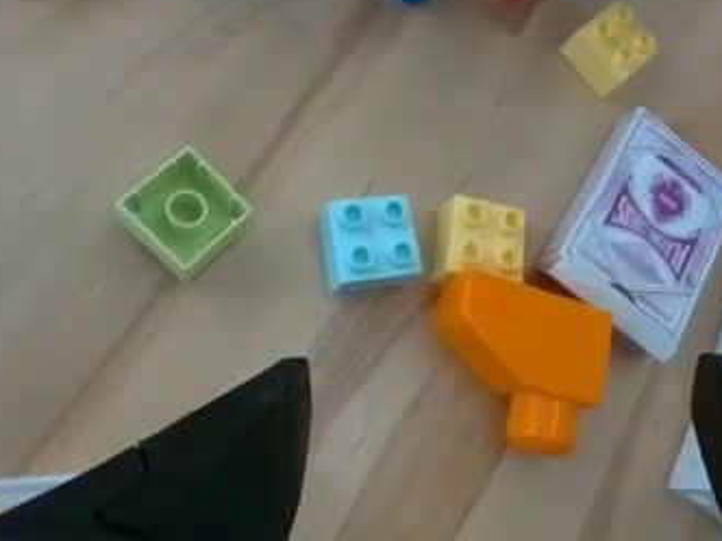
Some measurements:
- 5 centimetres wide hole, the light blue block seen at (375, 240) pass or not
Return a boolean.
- true
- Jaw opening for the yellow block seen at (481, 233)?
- about 3.6 centimetres
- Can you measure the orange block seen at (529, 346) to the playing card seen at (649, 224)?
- about 8.9 centimetres
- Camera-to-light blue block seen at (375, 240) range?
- about 26.1 centimetres
